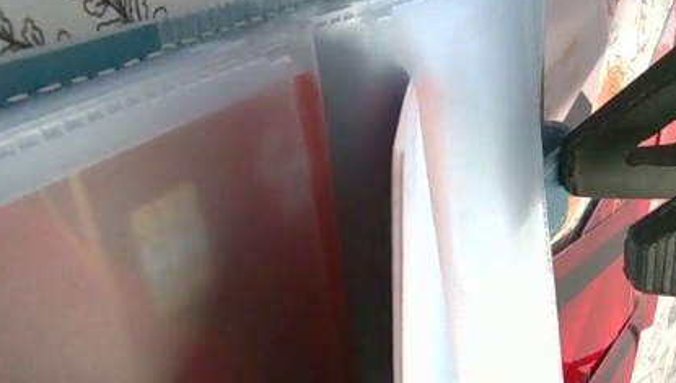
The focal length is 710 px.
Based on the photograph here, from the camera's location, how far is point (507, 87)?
12.9 cm

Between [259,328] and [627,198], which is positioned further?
[627,198]

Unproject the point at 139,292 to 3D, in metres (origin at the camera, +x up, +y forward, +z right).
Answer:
(-0.011, 0.074, -0.020)

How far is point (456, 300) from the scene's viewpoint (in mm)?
122

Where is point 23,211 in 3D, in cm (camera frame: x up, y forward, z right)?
(-0.2, 6.3, -2.7)

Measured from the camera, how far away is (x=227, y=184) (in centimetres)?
8.1

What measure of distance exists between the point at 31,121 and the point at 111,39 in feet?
0.047

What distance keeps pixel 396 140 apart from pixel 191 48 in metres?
0.032

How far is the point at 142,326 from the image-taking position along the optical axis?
0.074 metres

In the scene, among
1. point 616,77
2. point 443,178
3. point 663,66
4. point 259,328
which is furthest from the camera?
point 616,77

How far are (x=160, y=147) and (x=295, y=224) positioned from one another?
0.024 metres

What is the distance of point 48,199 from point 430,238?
0.207 ft

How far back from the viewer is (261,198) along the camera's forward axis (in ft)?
0.283

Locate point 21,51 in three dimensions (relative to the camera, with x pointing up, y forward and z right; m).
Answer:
(0.012, 0.066, -0.028)

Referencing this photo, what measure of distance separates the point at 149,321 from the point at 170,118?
0.021 m

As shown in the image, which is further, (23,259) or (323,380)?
(323,380)

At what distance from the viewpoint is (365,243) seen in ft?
0.339

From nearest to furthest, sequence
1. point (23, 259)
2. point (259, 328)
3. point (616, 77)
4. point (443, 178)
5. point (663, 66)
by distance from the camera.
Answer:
1. point (23, 259)
2. point (259, 328)
3. point (443, 178)
4. point (663, 66)
5. point (616, 77)

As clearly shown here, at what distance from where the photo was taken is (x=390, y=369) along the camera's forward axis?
0.111m

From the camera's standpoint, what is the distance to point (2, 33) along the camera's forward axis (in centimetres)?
6.5

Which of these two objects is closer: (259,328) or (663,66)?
(259,328)

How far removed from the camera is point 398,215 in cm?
10.1
